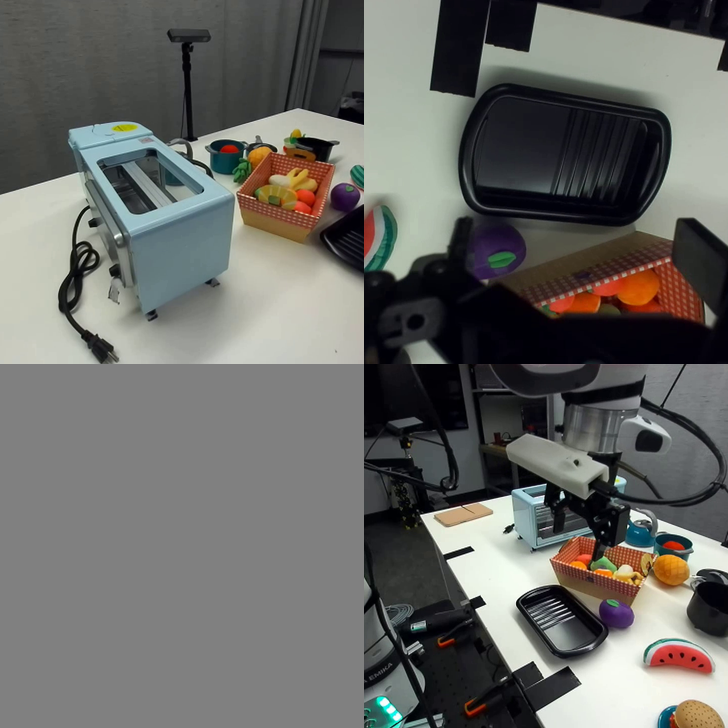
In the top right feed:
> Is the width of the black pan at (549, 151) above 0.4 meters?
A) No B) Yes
A
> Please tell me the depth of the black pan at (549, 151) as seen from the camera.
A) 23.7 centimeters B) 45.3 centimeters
B
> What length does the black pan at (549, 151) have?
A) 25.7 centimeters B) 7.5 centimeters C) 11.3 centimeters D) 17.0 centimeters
A
